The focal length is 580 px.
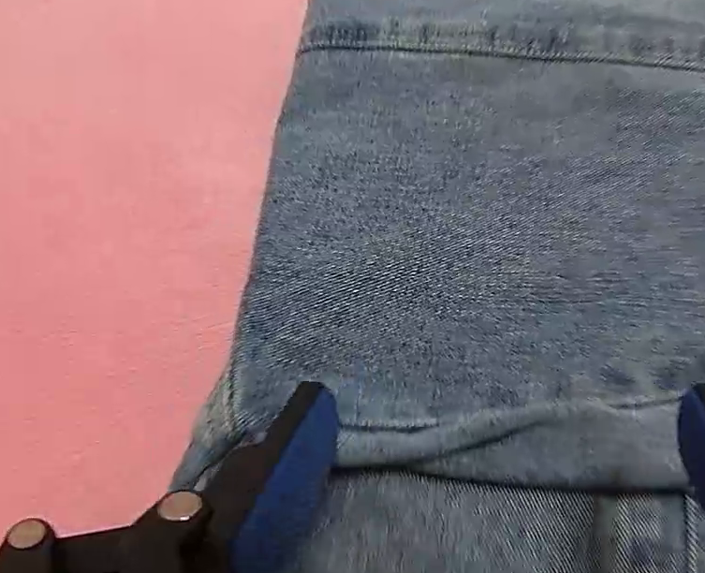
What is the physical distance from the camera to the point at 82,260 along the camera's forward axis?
211 millimetres

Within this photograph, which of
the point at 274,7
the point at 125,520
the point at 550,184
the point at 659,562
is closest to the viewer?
the point at 659,562

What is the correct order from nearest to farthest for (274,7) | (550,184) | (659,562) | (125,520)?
(659,562) → (125,520) → (550,184) → (274,7)

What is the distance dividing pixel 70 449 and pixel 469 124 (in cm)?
18.5

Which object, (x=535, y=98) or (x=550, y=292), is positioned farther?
(x=535, y=98)

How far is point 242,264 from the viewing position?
199 mm

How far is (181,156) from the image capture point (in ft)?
0.747

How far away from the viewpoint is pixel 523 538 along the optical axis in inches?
5.60

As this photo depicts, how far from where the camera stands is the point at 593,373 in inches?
6.28

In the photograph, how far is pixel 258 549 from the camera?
0.262 feet

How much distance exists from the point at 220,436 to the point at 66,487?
2.48 inches

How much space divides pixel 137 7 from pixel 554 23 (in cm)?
23.2

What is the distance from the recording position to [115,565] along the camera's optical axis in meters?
0.077

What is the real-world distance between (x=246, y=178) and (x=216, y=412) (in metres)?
0.092

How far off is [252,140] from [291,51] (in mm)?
54

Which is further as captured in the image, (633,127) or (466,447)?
(633,127)

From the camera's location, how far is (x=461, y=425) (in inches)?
6.11

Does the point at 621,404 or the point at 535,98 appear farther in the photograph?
the point at 535,98

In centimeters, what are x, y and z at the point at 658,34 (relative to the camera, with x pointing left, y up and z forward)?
(-12.3, 10.6, 20.0)

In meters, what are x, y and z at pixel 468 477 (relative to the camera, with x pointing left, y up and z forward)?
(-0.030, -0.052, 0.151)

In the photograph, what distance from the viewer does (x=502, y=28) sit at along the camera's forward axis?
0.221m

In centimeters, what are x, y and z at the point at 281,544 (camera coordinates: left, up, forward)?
(1.3, -4.1, 8.7)
